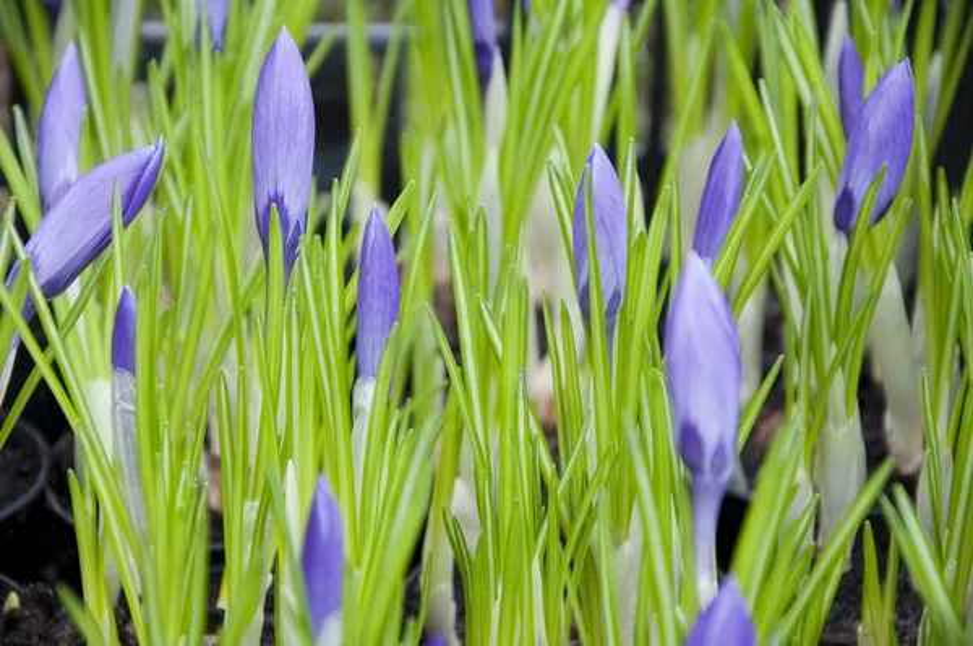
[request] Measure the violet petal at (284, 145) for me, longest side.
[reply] 0.047 m
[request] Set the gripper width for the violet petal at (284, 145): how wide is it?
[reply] 0.011 m
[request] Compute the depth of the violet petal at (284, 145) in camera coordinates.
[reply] 0.348 m
